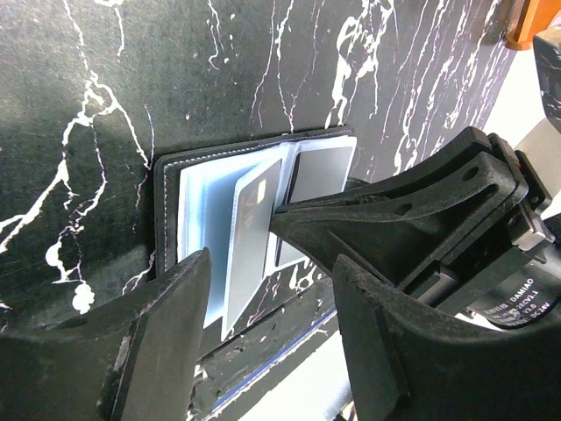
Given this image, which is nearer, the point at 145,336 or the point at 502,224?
the point at 145,336

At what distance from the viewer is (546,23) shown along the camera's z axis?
44.0cm

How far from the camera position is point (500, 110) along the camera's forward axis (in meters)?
0.630

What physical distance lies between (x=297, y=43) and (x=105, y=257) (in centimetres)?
13.6

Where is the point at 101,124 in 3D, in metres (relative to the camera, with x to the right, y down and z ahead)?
(-0.060, -0.030, 0.118)

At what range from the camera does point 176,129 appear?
0.141 meters

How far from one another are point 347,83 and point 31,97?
0.582ft

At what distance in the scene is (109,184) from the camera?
0.424ft

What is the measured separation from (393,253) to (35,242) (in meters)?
0.157

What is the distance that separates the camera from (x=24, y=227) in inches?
4.47

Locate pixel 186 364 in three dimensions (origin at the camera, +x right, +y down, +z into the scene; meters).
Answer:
(-0.028, 0.048, 0.109)

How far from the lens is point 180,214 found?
0.151 meters

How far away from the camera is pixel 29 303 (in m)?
0.126

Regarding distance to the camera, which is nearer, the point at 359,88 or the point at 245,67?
the point at 245,67

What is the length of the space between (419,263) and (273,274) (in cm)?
11.5

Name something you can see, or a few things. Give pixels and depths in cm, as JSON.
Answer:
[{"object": "tilted leaf", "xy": [250, 237], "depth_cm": 18.6}]

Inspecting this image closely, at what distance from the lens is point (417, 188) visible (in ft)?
0.592

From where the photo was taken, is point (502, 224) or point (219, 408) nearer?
point (502, 224)
